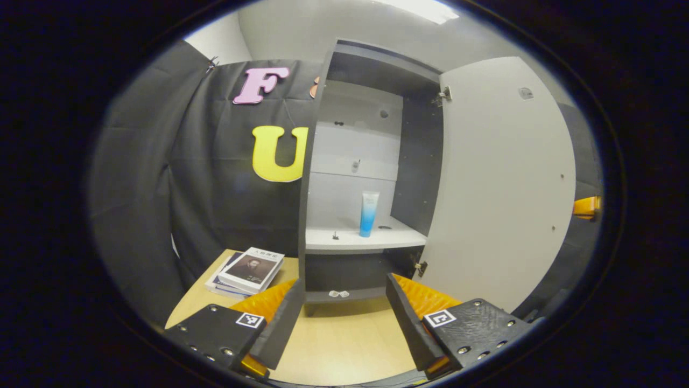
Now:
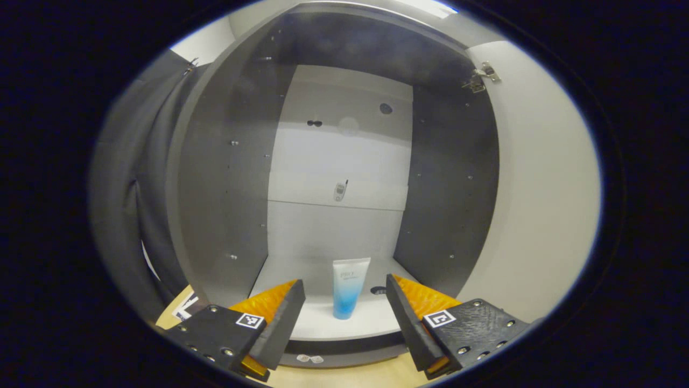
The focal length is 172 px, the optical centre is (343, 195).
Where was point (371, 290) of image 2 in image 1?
[379, 227]
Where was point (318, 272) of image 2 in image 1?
[342, 219]
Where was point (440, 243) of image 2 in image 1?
[418, 196]
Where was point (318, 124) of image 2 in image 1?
[341, 124]
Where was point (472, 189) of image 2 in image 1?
[433, 162]
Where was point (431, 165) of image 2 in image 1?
[412, 150]
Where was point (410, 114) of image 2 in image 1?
[401, 117]
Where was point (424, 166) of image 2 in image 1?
[408, 152]
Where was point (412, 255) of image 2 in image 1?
[403, 208]
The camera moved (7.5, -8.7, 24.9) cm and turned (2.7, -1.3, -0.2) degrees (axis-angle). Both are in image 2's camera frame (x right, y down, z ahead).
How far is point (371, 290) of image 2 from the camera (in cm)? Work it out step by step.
In image 1: (379, 227)
Lens distortion: too large to triangulate
Depth ≈ 33.0 cm
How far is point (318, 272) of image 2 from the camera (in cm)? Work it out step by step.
In image 1: (342, 219)
Lens distortion: too large to triangulate
Depth ≈ 38.8 cm
